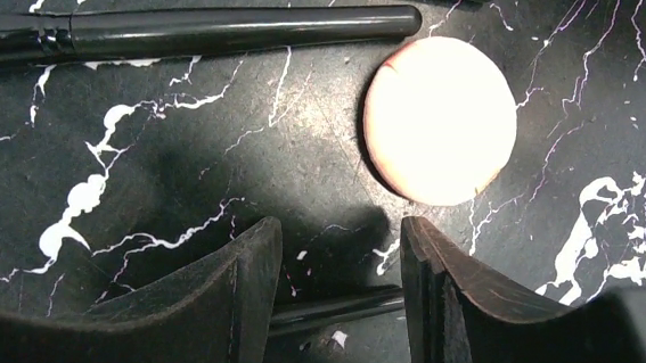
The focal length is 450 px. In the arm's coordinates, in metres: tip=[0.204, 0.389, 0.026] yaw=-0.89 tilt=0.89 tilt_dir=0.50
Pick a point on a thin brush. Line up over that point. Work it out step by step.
Thin brush: pixel (34, 39)
Going straight down, the gripper lands at: (335, 221)
Gap right in the image ~ -0.087 m
Gap up in the image ~ 0.054 m
Image right, in the arm's axes = (cos(yaw), sin(yaw)) = (cos(-0.89), sin(-0.89)) = (0.629, -0.777)
Image up, in the arm's axes = (-sin(yaw), cos(yaw)) = (0.777, 0.629)
Move = gap right * image right + gap up * image up = -0.087 * (0.629, -0.777) + 0.054 * (0.777, 0.629) = (-0.013, 0.102) m
Target = tip + move = (0.204, 0.389) + (-0.013, 0.102) = (0.191, 0.491) m
Distance to move = sqrt((-0.013)**2 + 0.102**2) = 0.103 m
Lined up before the move (within 0.02 m)? 0.103 >= 0.02, so no
